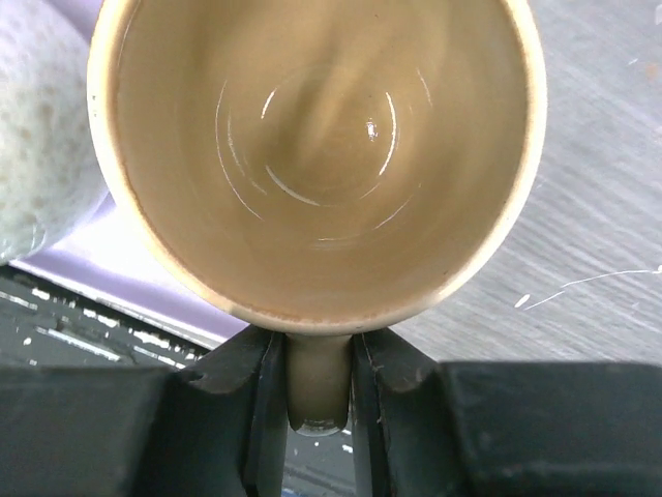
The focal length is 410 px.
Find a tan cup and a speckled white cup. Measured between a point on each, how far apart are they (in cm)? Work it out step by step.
Tan cup: at (323, 161), depth ≈ 14.1 cm
Speckled white cup: at (52, 180), depth ≈ 11.4 cm
Offset in the image plane ≈ 7.8 cm
Depth offset = 14.1 - 11.4 = 2.7 cm
Distance = √(offset in the image plane² + depth offset²) = √(7.8² + 2.7²) = 8.3 cm
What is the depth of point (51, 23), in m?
0.120
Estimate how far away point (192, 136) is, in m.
0.110
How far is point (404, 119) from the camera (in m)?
0.128
